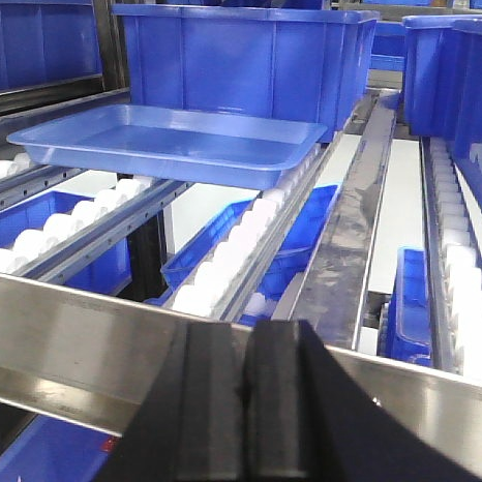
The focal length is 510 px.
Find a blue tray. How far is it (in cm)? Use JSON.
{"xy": [168, 142], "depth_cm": 68.0}
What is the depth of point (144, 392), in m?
0.295
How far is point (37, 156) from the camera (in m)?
0.562
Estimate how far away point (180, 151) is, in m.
0.640
